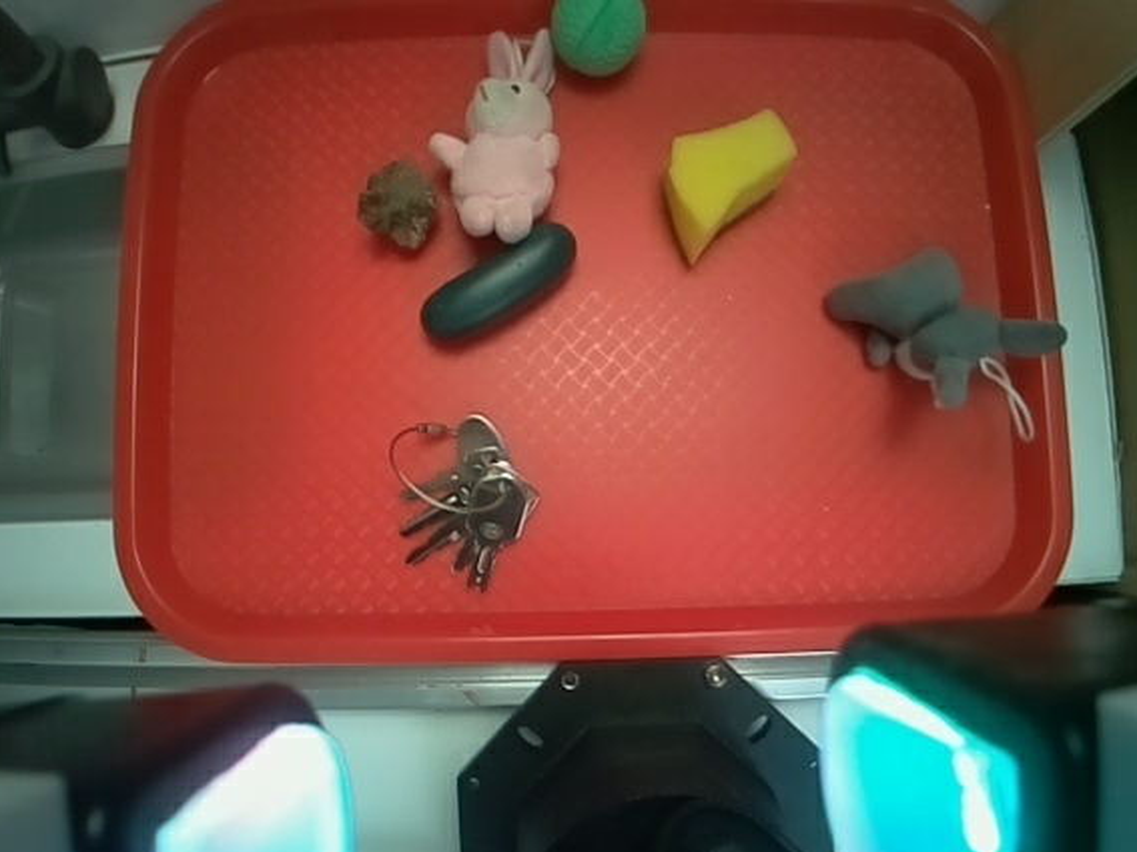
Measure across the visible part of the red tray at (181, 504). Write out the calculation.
True size ≈ 25.7 cm
Edges: (592, 85), (592, 656)
Size in pixels = 656 - 85 = 571 px
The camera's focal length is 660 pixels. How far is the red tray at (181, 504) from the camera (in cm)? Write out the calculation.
Distance = focal length × true size / size in pixels = 660 × 25.7 / 571 = 29.7 cm
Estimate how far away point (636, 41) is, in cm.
28.0
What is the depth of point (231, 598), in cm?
28.3
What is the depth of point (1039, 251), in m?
0.280
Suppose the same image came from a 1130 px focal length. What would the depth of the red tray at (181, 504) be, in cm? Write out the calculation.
Distance = focal length × true size / size in pixels = 1130 × 25.7 / 571 = 50.9 cm
